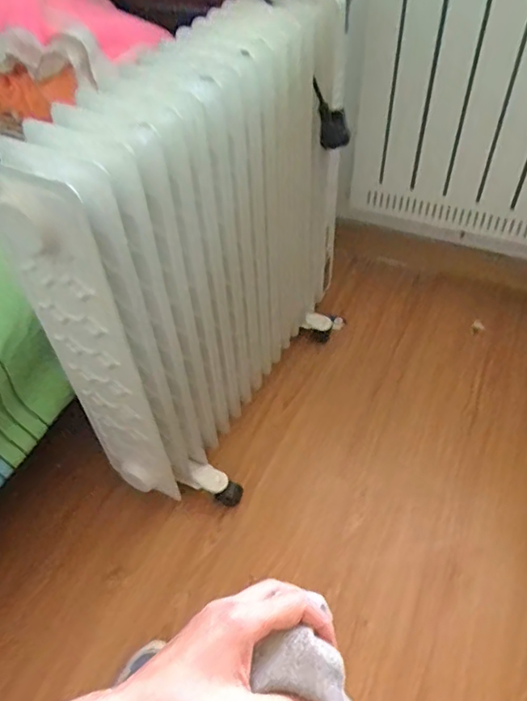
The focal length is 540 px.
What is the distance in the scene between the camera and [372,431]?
1072 mm

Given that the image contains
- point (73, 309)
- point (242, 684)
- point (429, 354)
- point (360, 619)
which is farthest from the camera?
point (429, 354)

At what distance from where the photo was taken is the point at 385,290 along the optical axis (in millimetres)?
1410

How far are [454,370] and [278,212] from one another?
0.568 meters

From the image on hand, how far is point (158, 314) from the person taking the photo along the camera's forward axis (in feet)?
2.168

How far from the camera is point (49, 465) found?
3.177 ft

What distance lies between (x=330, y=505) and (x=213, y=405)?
281 mm

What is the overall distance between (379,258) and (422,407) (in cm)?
46.1

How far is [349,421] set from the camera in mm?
1090

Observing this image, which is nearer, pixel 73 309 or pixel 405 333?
pixel 73 309

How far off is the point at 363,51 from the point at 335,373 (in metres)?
0.637

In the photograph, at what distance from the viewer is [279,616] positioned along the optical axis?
321 mm

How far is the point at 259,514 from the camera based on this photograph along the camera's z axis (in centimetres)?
96.8

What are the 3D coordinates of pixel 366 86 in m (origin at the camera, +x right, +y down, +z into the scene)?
(0.207, -0.528, 1.136)

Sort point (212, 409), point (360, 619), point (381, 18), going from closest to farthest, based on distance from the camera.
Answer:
point (360, 619) < point (212, 409) < point (381, 18)

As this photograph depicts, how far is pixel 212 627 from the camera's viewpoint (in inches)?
12.13

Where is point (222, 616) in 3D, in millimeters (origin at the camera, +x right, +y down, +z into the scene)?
(-24, 158, 313)

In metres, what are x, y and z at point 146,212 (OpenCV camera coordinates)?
(-0.123, -0.144, 0.586)

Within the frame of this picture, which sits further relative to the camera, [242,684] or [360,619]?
[360,619]

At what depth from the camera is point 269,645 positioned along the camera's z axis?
322 mm

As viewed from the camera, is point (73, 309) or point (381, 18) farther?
point (381, 18)

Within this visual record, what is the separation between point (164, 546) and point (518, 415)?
742 millimetres

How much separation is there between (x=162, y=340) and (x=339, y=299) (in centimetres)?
79.5
